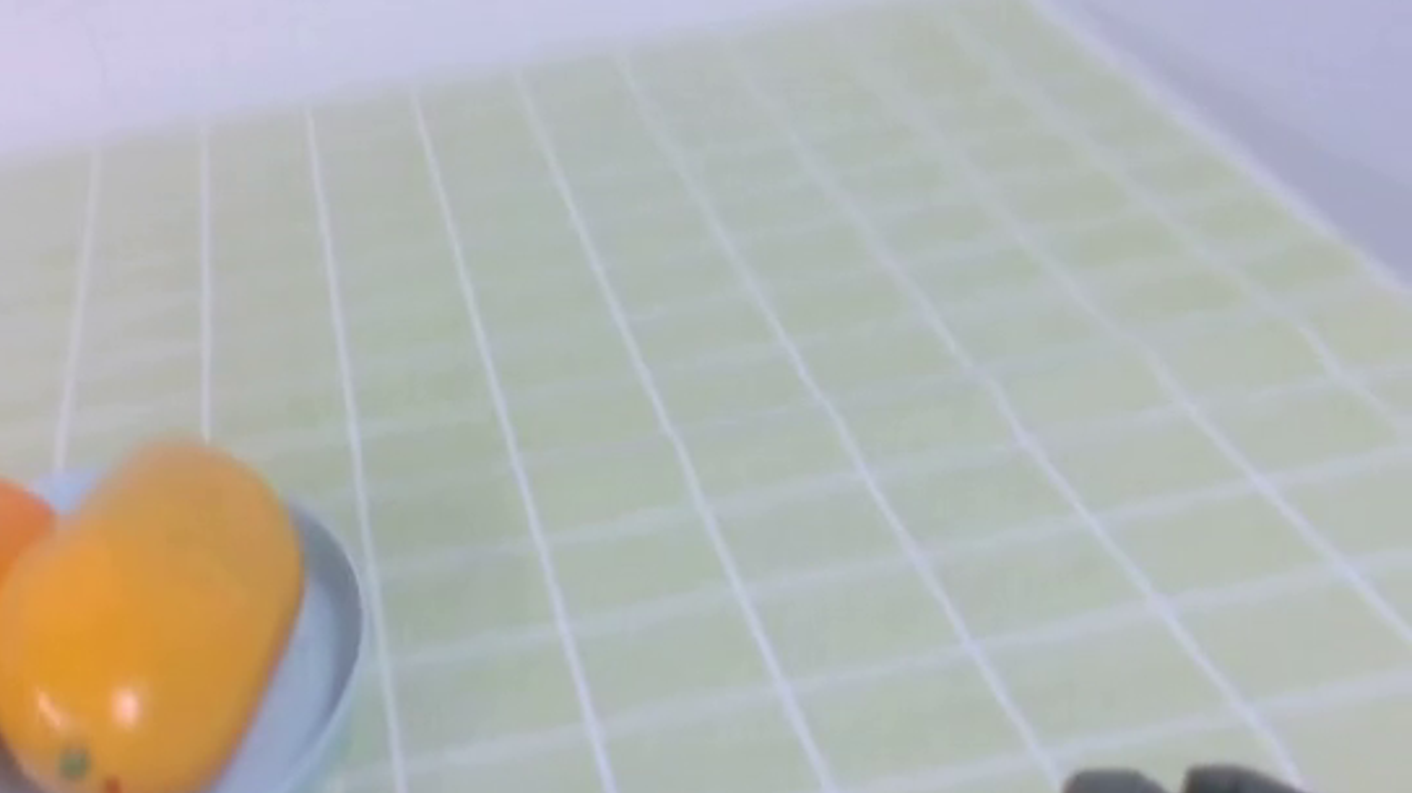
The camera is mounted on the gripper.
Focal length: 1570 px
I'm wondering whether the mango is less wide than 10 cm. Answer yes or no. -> Yes
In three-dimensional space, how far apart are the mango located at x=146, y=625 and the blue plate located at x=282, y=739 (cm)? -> Around 5.6 cm
